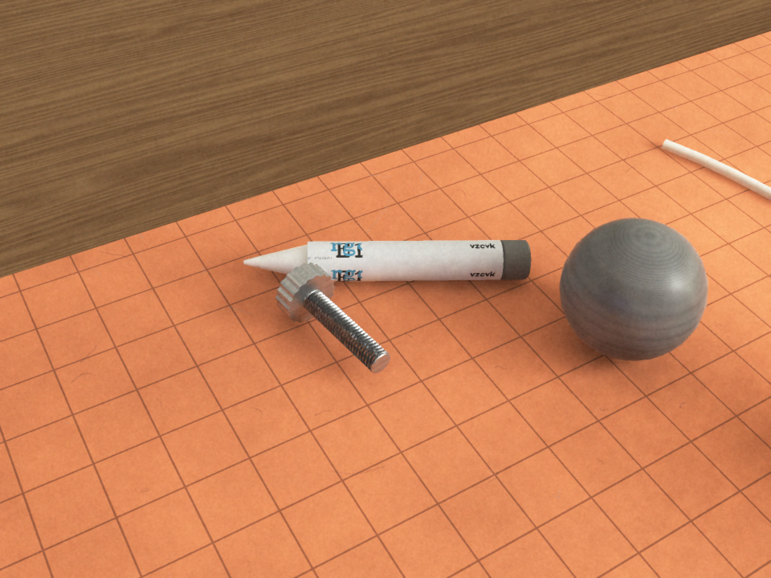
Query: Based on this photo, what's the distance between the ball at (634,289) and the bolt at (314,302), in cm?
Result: 12.4
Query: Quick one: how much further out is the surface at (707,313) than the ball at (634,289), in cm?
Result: 6.0
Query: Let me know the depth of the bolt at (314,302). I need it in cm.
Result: 35.1
